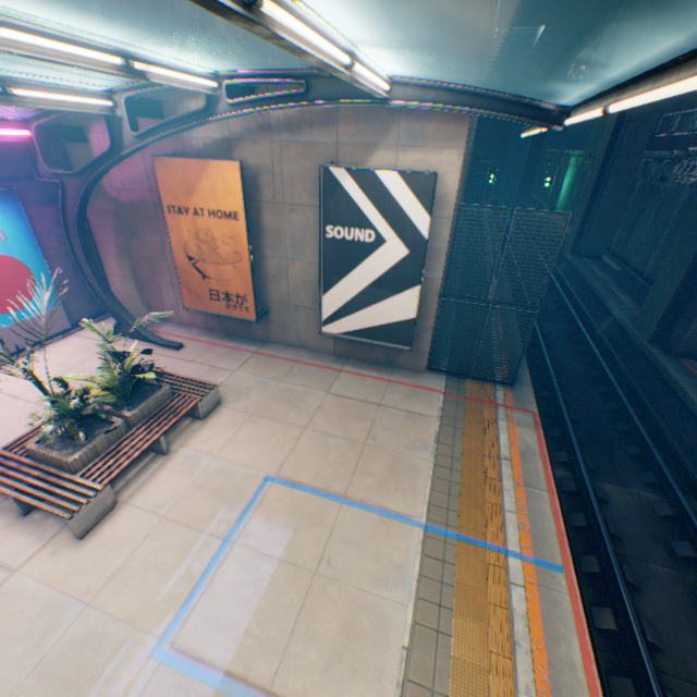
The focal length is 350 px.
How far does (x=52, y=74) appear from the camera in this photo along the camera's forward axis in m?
9.90

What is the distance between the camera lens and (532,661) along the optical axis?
477 centimetres

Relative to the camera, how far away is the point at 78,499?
19.5 ft

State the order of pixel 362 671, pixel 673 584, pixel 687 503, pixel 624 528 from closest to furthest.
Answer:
pixel 362 671
pixel 673 584
pixel 624 528
pixel 687 503

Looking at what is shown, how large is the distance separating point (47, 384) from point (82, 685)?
786 centimetres

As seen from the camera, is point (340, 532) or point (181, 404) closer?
point (340, 532)

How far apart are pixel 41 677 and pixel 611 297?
22.1 metres

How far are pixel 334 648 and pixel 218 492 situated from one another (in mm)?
3392

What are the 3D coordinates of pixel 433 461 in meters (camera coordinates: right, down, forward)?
(1.91, 2.51, 7.77)

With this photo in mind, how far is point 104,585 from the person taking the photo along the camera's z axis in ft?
17.6

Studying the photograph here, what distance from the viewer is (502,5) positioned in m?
19.6

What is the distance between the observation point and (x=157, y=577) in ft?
18.0

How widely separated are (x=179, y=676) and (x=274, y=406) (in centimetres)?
538

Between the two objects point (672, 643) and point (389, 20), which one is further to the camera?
point (389, 20)

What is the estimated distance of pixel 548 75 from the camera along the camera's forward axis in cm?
4788

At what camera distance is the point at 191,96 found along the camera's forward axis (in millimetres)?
9016

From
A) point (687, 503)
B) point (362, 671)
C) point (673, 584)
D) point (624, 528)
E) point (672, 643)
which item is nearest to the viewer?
point (362, 671)

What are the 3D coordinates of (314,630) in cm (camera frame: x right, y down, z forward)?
(-49, 402, 497)

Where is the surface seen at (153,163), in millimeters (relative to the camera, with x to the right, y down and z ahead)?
(-5750, -5429, 10250)

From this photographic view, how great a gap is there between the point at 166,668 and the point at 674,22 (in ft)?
101

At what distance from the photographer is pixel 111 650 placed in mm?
4695

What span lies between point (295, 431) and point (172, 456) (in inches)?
106

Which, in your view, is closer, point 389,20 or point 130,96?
point 389,20
